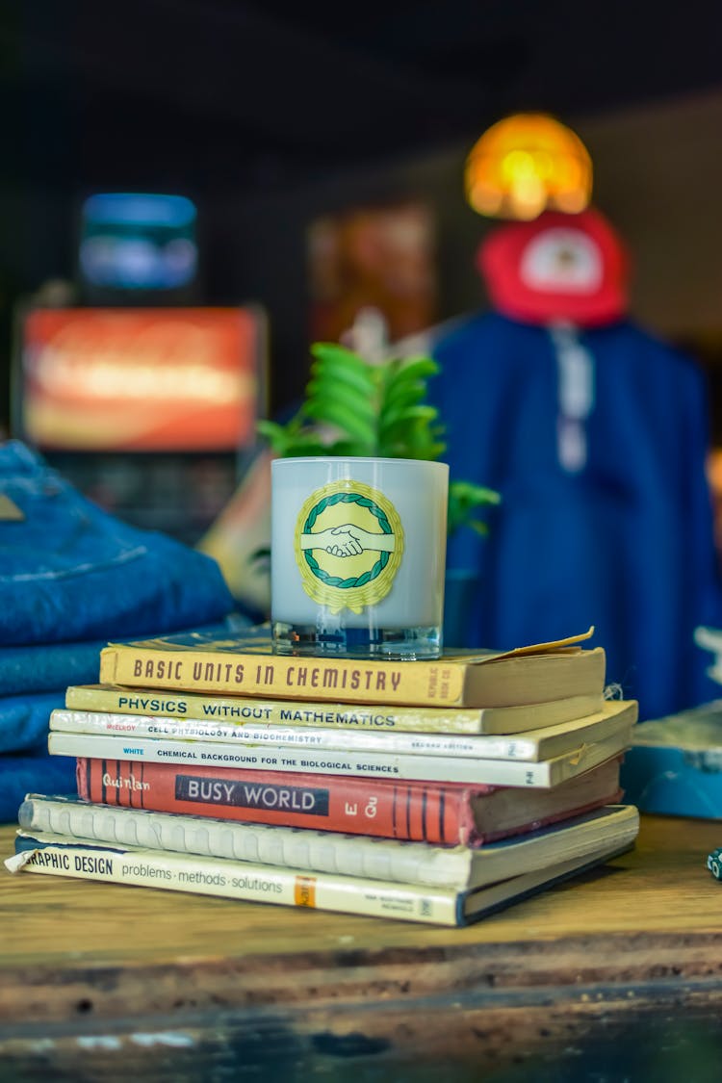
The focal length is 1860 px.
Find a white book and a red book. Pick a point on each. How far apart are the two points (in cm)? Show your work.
White book: at (281, 880), depth ~ 84.9 cm
Red book: at (349, 800), depth ~ 85.6 cm
Gap across the image ~ 4.7 cm
Depth gap = 85.6 - 84.9 = 0.7 cm
Straight-line distance = sqrt(gap across the image**2 + depth gap**2) = sqrt(4.7**2 + 0.7**2) = 4.8 cm
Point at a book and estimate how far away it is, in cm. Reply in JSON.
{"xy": [329, 841], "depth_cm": 84.5}
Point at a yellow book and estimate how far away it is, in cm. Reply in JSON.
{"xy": [329, 710], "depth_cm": 86.4}
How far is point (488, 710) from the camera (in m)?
0.836
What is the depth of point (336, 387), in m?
1.035
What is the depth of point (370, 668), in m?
0.865
